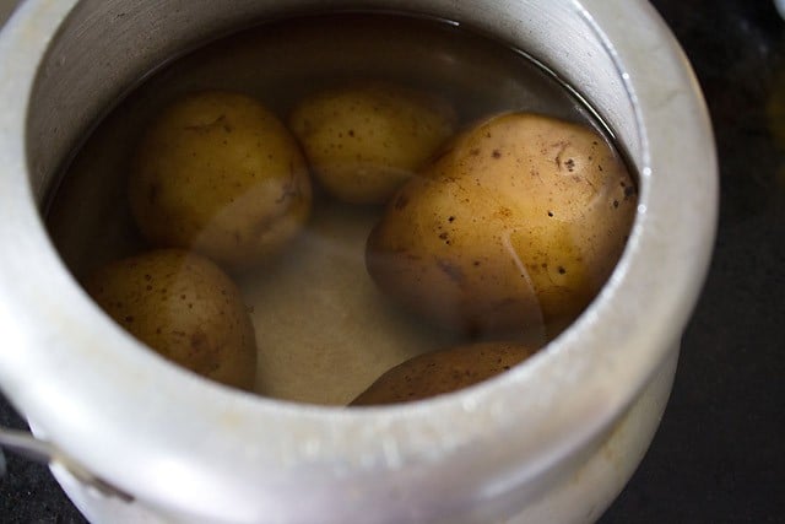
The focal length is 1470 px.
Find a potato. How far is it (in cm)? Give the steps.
Pixel: (505, 226)
Edges: (378, 282), (628, 174)
Span in the image = √((628 − 378)² + (282 − 174)²) = 272 px
Physical span ≈ 8.5 cm
Distance from the camera = focal length × physical span / span in the image = 1470 × 8.5 / 272 = 45.9 cm
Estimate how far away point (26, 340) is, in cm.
37.1
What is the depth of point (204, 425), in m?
0.355
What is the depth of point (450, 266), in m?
0.459
